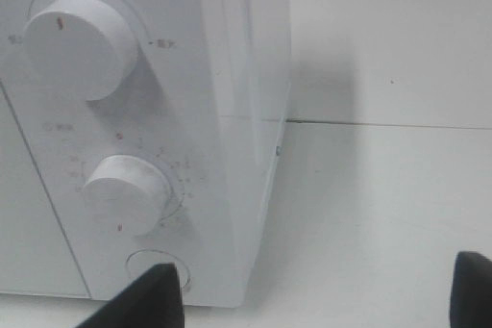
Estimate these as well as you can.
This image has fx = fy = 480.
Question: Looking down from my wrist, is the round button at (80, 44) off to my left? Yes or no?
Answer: yes

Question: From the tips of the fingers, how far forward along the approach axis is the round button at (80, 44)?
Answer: 3.1 in

